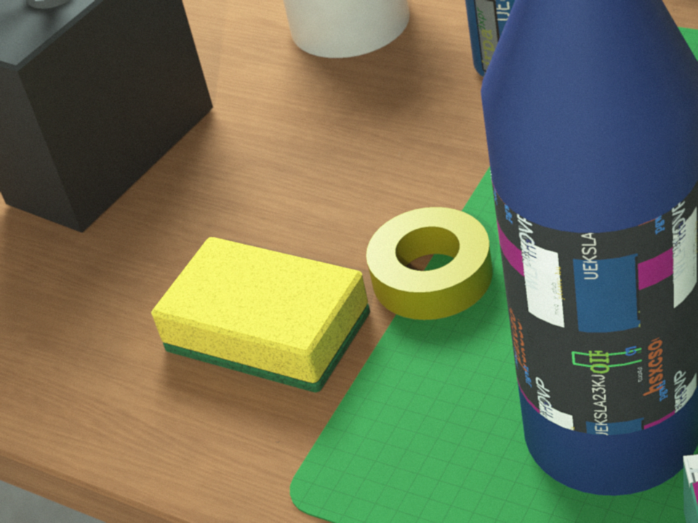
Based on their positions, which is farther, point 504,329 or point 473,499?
point 504,329

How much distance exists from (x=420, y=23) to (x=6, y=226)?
0.914 feet

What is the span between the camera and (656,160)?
1.546 ft

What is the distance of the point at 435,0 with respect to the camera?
0.883 meters

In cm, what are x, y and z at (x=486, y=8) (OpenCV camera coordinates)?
(7.5, -13.8, 76.8)

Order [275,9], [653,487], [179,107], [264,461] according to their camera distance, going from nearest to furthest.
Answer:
[653,487] < [264,461] < [179,107] < [275,9]

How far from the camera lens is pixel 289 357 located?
2.129 feet

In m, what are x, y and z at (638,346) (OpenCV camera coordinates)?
(0.108, 0.032, 0.529)

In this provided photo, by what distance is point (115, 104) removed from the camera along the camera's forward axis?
765mm

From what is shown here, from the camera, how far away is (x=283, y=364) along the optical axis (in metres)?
0.655

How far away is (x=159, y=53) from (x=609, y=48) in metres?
0.384

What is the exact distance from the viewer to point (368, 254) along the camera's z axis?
69.4 cm

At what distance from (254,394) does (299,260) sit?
6.9 centimetres

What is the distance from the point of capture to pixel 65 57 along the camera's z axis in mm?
723

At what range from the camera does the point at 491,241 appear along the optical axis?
28.10 inches

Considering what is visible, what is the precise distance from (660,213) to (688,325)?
6.9 cm

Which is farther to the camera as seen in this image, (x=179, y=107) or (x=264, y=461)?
(x=179, y=107)

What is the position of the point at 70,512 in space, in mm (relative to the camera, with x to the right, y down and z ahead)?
(-337, 304, 1706)

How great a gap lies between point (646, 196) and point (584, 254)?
0.103 feet

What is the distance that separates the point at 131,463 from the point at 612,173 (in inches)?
11.26

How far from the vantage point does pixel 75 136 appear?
746mm

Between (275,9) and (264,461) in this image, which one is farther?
(275,9)

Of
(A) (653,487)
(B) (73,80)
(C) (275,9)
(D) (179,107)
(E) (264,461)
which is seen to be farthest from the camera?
(C) (275,9)
